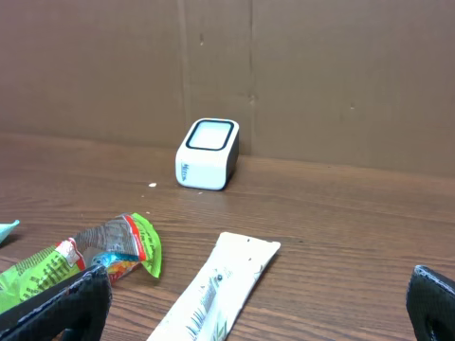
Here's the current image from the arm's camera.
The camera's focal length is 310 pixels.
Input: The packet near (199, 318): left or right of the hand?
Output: left
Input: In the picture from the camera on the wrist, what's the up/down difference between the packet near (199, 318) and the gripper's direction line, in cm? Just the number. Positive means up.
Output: -13.6
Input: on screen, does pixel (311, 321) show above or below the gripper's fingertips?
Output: below
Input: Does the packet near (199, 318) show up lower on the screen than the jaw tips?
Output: yes
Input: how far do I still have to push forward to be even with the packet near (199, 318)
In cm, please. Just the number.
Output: 9.8
